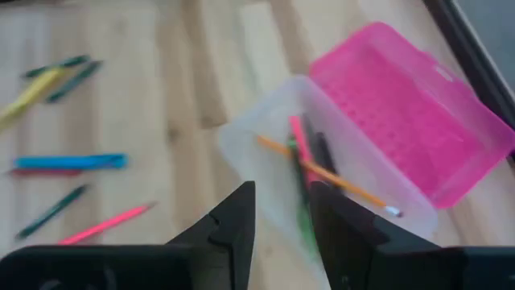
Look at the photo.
If someone meant to list the orange pencil located at (276, 146) and the dark pencil located at (77, 192) from right to left but mistakenly went left to right, which would they name first, the dark pencil located at (77, 192) or the orange pencil located at (276, 146)?
the dark pencil
In an image editor, if I drag the dark pencil located at (77, 192) horizontally until it overlaps the gripper, which direction, right or left, do I drag?
right
